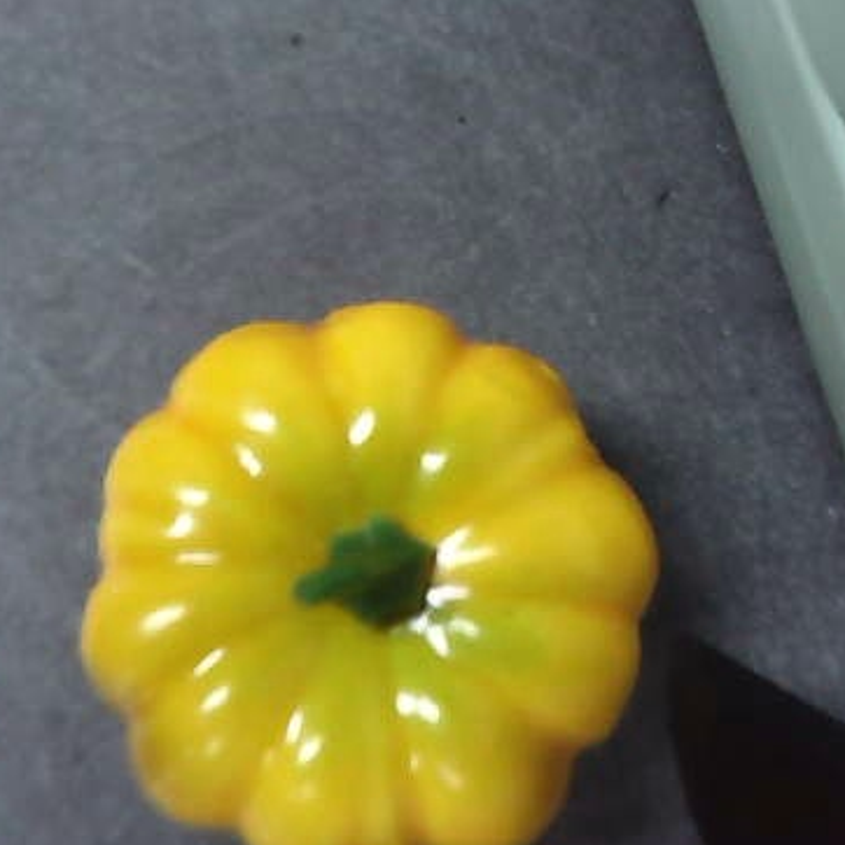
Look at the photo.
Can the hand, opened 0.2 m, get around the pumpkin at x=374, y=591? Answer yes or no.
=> yes
